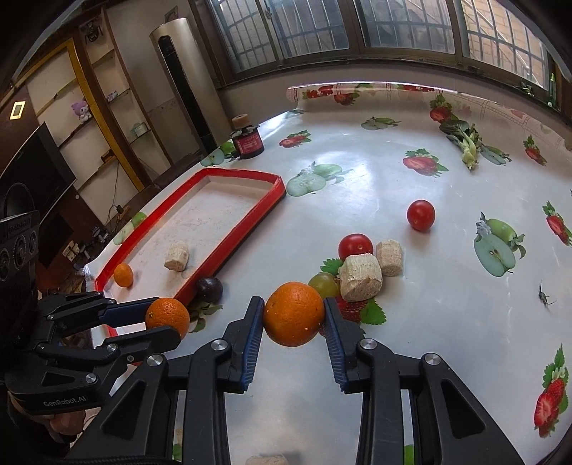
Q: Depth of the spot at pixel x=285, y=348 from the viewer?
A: 16.9 cm.
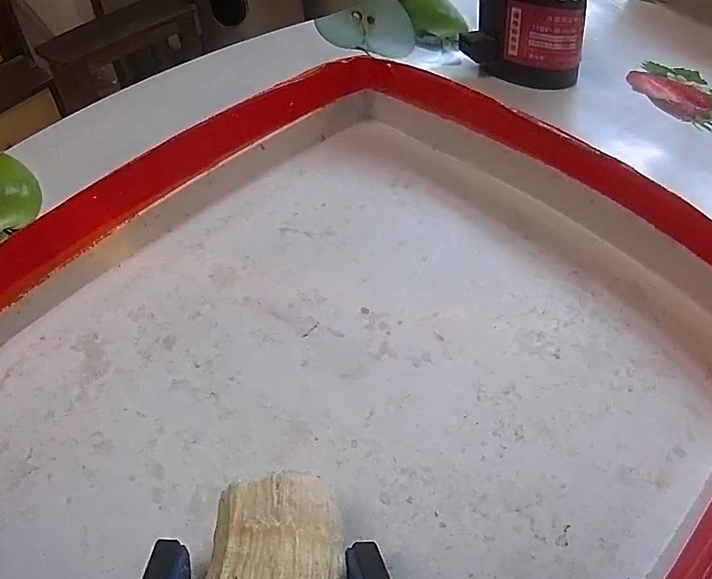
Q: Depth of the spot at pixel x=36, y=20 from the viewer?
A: 157.8 cm.
